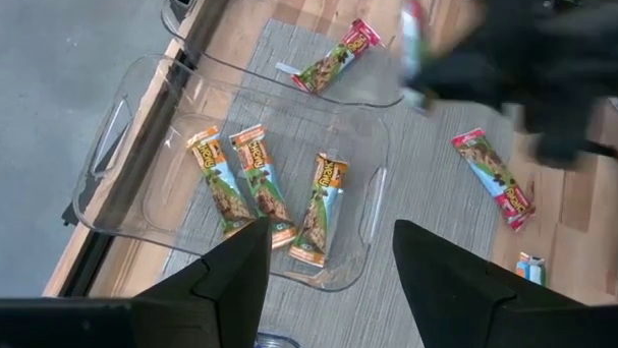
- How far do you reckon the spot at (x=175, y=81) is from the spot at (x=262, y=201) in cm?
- Approx. 18.9 cm
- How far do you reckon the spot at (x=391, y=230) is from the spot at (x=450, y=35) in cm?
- Approx. 29.4 cm
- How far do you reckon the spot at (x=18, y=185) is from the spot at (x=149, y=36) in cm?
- Approx. 73.2 cm
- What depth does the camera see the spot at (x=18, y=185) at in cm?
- Approx. 115.0 cm
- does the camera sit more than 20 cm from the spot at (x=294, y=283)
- Yes
